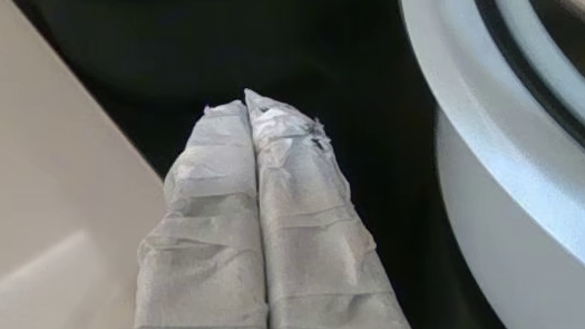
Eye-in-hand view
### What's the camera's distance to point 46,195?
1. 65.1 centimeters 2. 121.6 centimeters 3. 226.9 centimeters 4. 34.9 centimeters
4

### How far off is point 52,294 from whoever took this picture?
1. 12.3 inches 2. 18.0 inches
1

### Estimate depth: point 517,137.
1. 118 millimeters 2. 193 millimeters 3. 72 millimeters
2

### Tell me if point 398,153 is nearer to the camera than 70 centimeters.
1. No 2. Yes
2

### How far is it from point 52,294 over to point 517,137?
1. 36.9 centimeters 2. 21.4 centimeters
2

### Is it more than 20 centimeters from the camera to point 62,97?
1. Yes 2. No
1

